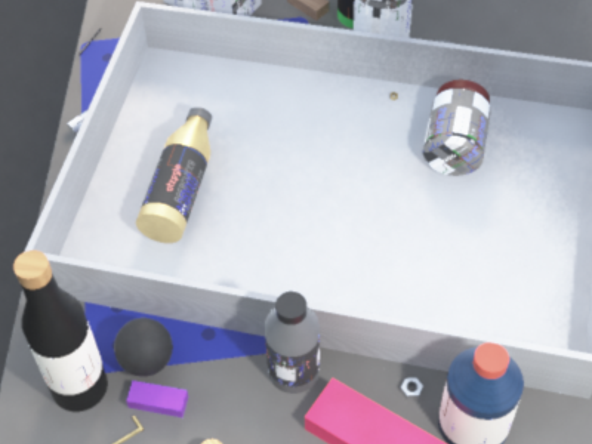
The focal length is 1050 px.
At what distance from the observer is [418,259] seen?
1175 mm

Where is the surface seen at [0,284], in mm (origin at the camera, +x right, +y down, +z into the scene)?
(-599, 128, 2096)

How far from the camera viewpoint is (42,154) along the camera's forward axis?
7.534 feet

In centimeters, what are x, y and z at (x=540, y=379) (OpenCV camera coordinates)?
(24.6, 15.9, 106.6)

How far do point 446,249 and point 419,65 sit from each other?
25.4 centimetres

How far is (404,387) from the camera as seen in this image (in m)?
1.075

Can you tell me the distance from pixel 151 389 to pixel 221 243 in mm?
203

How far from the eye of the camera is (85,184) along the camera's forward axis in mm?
1230

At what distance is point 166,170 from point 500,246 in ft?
1.267

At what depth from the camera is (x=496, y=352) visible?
0.950 metres

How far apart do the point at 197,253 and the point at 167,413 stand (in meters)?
0.200

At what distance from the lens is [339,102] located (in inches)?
51.78

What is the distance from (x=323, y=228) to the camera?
1.202 m

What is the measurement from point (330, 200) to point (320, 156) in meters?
0.068

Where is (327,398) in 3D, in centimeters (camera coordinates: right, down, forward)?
(3.2, 17.7, 104.7)

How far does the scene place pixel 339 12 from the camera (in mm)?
1396

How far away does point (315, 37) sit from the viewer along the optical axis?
1.301 m
